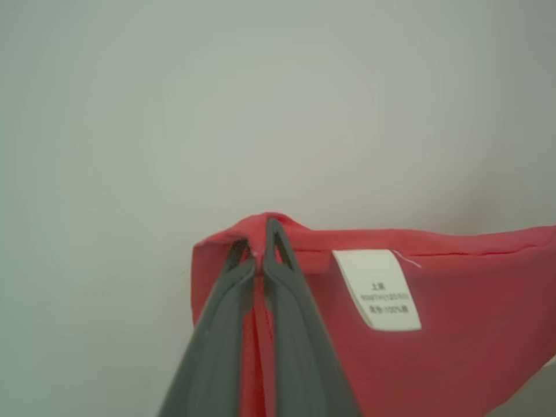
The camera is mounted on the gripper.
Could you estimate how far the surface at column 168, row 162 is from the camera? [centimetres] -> About 22.1 cm.
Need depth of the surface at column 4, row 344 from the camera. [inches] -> About 7.7 in.
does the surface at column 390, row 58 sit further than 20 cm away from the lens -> Yep
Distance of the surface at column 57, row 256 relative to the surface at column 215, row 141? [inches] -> Close to 6.2 in.
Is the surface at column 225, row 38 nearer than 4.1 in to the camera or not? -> Nope
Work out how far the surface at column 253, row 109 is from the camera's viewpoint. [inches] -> Depth: 9.5 in.
